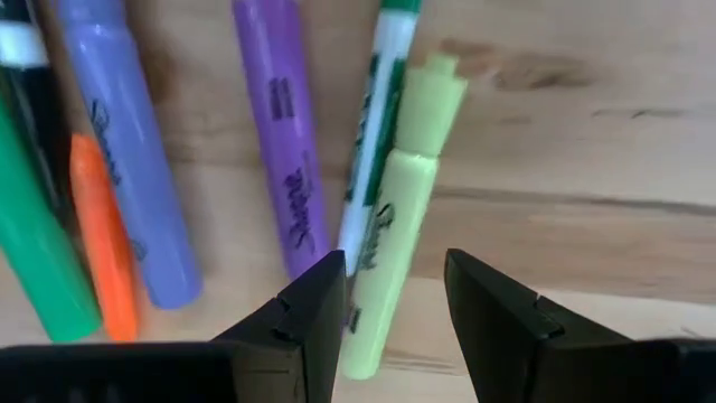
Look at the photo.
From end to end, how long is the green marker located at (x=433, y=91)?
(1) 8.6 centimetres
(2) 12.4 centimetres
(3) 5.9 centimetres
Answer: 2
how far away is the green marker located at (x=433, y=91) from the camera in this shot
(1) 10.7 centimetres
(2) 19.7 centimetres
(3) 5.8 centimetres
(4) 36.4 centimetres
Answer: 1
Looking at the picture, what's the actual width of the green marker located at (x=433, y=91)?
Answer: 1.6 centimetres
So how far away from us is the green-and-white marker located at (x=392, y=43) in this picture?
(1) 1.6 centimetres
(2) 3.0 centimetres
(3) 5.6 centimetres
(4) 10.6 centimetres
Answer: 4
